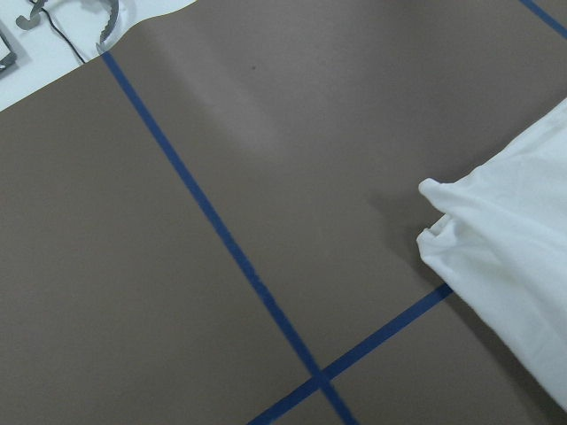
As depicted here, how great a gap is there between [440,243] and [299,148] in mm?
153

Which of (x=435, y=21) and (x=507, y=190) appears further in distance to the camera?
(x=435, y=21)

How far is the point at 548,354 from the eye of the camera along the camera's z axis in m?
0.317

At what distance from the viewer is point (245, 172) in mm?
390

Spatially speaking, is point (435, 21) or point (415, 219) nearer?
point (415, 219)

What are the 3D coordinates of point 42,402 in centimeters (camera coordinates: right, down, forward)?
(-19.9, 15.5, 33.8)

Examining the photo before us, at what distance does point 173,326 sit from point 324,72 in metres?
0.284

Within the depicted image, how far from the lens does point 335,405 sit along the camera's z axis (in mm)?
319

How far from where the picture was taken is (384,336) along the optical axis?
0.333 metres

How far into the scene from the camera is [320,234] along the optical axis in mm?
364

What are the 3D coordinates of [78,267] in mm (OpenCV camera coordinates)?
(-186, 48, 372)

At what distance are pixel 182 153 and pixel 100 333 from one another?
17.8 cm

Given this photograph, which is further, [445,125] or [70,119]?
[70,119]

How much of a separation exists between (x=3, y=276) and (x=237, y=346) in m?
0.227

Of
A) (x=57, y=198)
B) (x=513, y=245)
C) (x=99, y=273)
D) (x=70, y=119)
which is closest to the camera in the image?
(x=513, y=245)

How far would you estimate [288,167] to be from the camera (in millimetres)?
388

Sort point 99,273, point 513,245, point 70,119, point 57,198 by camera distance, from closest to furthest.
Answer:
point 513,245 < point 99,273 < point 57,198 < point 70,119

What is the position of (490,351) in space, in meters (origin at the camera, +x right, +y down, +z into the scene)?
(0.163, 0.107, 0.324)

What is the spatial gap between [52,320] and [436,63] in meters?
0.434

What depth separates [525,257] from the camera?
1.122 ft

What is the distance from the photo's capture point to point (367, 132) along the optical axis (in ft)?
1.292

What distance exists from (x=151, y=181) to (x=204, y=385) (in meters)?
0.192

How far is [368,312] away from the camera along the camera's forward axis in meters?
0.340
